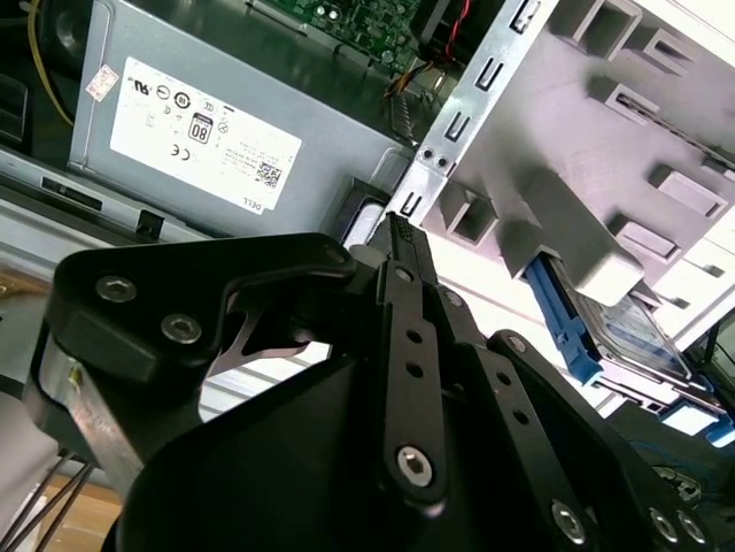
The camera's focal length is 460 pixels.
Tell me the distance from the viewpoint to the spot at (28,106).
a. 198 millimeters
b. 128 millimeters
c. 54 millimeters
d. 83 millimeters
a. 198 millimeters
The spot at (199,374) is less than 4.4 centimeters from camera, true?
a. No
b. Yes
a. No
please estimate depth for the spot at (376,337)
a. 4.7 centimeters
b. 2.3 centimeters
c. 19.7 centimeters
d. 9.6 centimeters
d. 9.6 centimeters
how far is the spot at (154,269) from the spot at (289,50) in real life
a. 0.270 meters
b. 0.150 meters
a. 0.270 meters
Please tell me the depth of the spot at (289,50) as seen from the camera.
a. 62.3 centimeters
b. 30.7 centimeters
b. 30.7 centimeters
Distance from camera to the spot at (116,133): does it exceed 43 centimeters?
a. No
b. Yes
a. No
